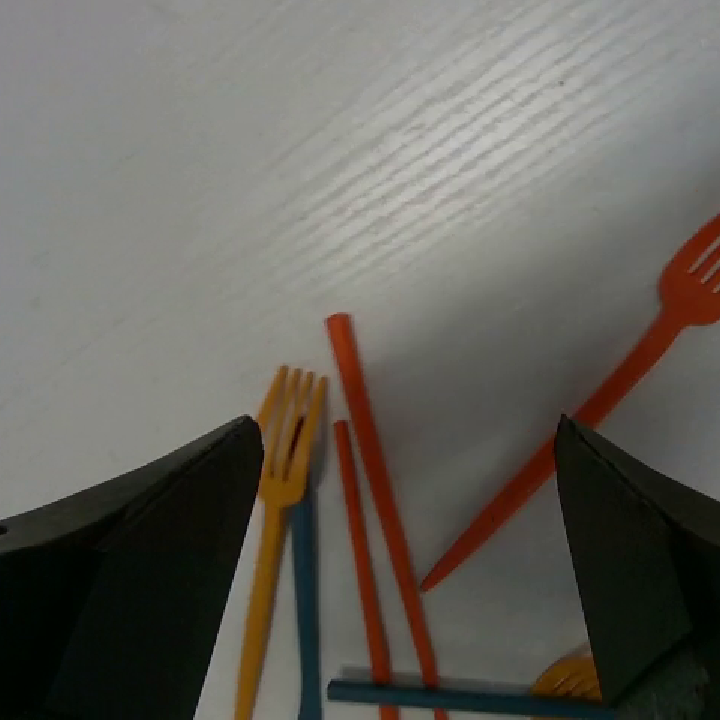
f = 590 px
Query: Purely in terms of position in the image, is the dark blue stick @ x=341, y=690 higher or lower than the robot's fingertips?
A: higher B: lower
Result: B
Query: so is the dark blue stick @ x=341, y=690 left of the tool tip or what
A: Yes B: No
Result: A
